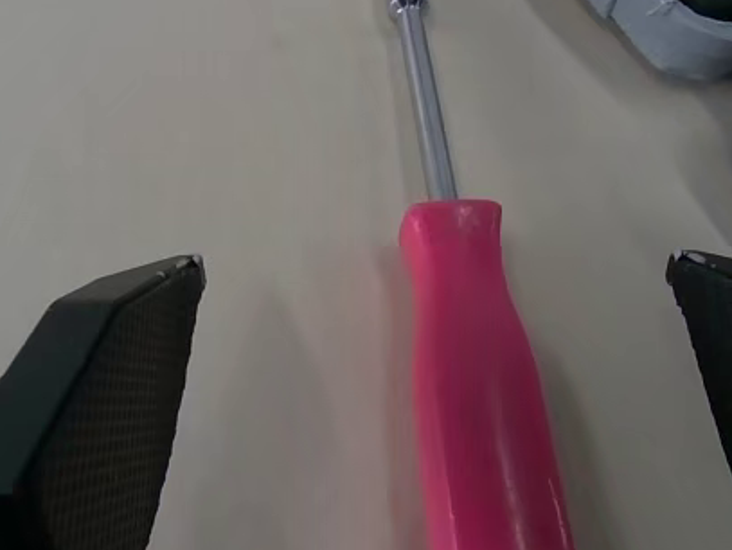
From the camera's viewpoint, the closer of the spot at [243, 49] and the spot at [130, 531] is the spot at [130, 531].
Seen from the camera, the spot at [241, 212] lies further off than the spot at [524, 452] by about 3 cm.
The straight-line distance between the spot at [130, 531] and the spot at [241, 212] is 8 cm.
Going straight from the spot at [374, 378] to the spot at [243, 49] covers 8 cm.
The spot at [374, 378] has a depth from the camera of 13 cm.
